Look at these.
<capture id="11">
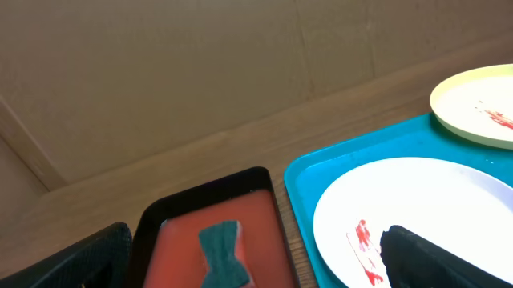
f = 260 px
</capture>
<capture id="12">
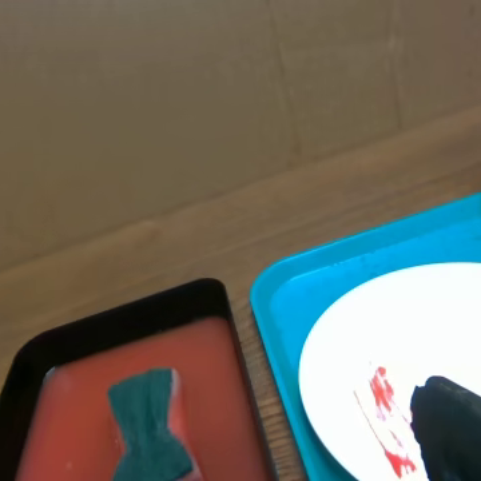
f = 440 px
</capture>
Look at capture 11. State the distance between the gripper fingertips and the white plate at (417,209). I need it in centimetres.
24.6 cm.
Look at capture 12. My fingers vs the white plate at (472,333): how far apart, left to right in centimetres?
Right by 17.4 cm.
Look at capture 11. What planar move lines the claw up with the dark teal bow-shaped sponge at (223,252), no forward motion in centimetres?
Left by 3.6 cm and down by 15.4 cm.
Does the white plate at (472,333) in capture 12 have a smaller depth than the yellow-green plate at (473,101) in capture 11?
Yes.
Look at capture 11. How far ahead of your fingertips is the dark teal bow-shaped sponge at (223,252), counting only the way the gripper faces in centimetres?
12.8 cm.
